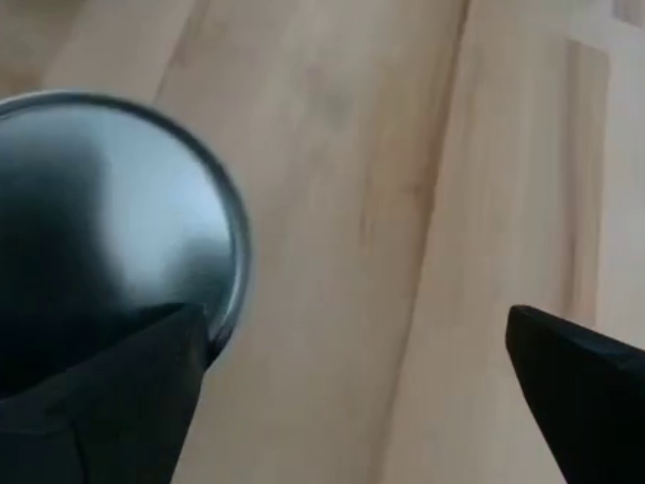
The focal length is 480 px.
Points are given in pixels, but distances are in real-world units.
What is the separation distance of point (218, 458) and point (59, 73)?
18.0 centimetres

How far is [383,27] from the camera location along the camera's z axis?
255 millimetres

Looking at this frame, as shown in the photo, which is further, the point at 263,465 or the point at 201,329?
the point at 263,465

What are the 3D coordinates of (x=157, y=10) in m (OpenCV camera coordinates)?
(-0.081, -0.113, 0.230)

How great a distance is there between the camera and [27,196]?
10.1 cm

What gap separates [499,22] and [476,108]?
0.207ft

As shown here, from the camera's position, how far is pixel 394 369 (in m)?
0.204

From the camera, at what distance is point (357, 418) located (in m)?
0.195

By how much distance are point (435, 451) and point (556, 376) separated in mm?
126

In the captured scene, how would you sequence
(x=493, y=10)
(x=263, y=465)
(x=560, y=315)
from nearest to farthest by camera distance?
(x=263, y=465), (x=560, y=315), (x=493, y=10)

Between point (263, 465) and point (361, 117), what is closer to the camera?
point (263, 465)

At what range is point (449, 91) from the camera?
252 mm

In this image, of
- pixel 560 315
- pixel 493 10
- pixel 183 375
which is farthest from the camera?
pixel 493 10

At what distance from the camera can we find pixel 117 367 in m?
0.073

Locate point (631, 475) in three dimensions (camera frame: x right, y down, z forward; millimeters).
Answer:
(47, 35, 71)

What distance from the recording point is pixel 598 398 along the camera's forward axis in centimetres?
7.7

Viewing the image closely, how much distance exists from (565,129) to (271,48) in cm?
16.5

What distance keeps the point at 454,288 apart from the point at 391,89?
0.349ft

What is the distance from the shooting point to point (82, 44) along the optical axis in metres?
0.217

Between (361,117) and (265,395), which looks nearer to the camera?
(265,395)

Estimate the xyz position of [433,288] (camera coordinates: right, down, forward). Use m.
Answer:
(0.051, 0.022, 0.218)

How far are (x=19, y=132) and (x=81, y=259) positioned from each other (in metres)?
0.031

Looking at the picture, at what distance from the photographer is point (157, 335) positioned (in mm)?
87
